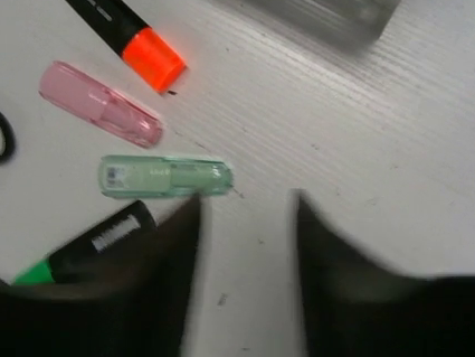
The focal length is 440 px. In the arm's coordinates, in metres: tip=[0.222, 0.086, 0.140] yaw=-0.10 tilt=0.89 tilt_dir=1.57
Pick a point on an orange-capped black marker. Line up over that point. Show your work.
Orange-capped black marker: at (103, 10)
Spot straight below the gripper: (281, 174)
Error right in the picture ≈ -0.112 m
Error up in the picture ≈ 0.102 m
Picture right, in the arm's axes = (cos(yaw), sin(yaw)) = (cos(-0.10), sin(-0.10)) = (0.995, -0.100)
Picture up, in the arm's axes = (-sin(yaw), cos(yaw)) = (0.100, 0.995)
Move = error right × picture right + error up × picture up = -0.112 × (0.995, -0.100) + 0.102 × (0.100, 0.995) = (-0.101, 0.113) m
Goal = tip + move = (0.222, 0.086) + (-0.101, 0.113) = (0.121, 0.199) m
Length of the move = √((-0.101)² + 0.113²) = 0.152 m
Already lined up (within 0.02 m)? 0.152 ≥ 0.02, so no
